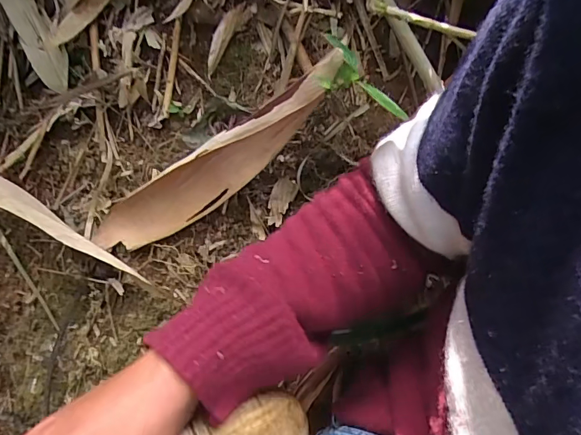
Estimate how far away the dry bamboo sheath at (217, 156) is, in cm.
38.3
